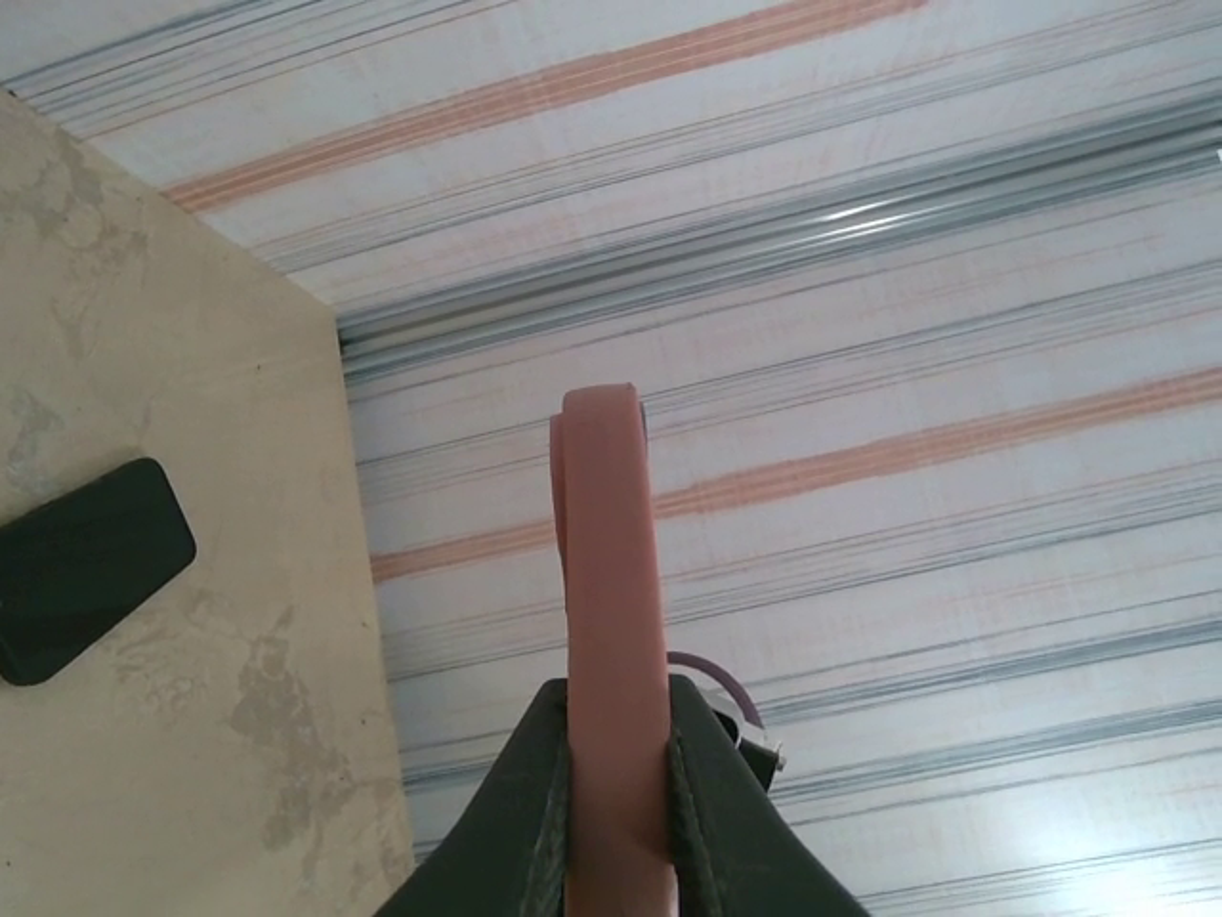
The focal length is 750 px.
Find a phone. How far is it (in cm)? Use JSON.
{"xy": [86, 558], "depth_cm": 39.5}
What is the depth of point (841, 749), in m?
0.726
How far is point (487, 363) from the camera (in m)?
0.831
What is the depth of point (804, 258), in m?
0.801
